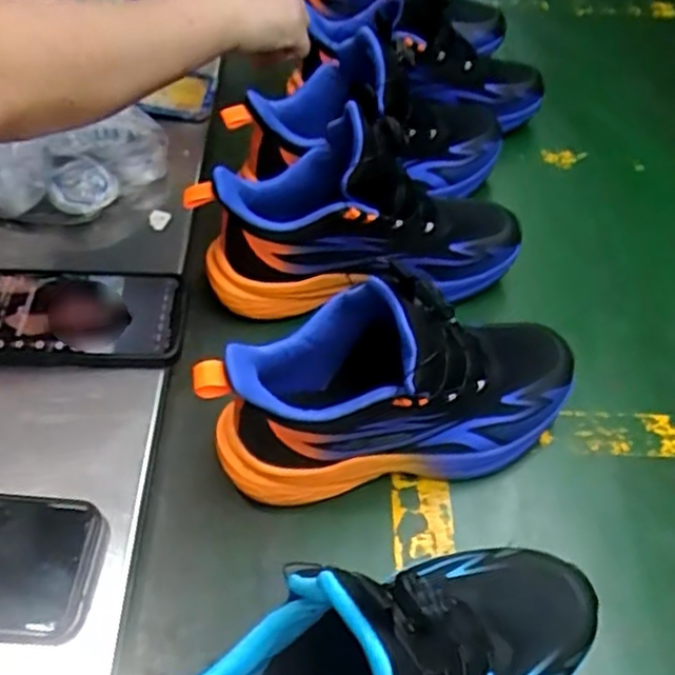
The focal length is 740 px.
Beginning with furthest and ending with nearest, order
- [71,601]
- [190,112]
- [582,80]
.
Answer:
[582,80], [190,112], [71,601]

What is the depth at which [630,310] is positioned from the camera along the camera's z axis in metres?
0.599

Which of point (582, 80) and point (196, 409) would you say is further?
point (582, 80)

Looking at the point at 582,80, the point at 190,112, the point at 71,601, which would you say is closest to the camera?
the point at 71,601

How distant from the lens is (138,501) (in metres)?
0.453

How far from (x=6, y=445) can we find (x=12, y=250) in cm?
21.0

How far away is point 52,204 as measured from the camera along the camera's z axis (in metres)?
0.578

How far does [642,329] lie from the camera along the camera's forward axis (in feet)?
1.921

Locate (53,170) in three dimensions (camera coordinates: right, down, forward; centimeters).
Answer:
(-23.0, -13.5, 59.0)

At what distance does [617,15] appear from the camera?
0.922m

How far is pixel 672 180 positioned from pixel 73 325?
0.566 m

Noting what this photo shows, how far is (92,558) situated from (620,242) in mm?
499

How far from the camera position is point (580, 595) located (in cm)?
40.0

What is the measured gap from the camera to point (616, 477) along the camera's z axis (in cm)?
50.2

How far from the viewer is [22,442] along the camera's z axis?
47.2 centimetres

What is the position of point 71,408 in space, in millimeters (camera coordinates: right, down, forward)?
(-176, 47, 486)

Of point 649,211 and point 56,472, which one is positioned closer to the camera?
point 56,472

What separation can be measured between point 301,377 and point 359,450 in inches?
2.47

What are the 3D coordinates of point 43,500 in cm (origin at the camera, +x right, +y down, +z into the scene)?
(-17.5, 9.7, 43.9)

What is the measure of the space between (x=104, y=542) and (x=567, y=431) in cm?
31.6

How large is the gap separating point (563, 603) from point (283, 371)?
0.206m

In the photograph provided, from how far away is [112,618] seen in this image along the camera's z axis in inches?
16.75
